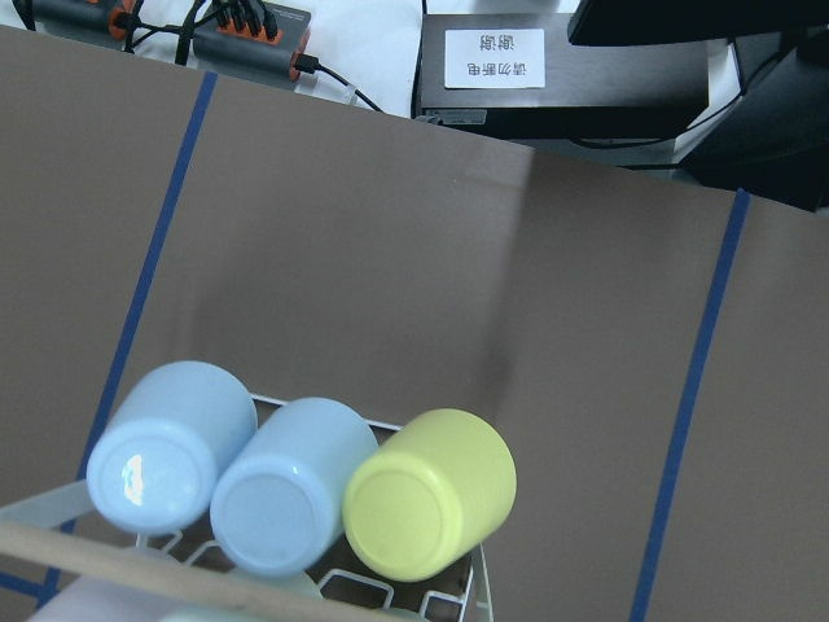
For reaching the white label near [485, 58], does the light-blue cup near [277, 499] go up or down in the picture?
Up.
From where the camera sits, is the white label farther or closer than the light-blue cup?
Farther.
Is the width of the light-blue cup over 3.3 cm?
Yes.
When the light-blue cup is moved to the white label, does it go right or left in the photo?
Right.
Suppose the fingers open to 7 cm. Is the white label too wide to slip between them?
No.
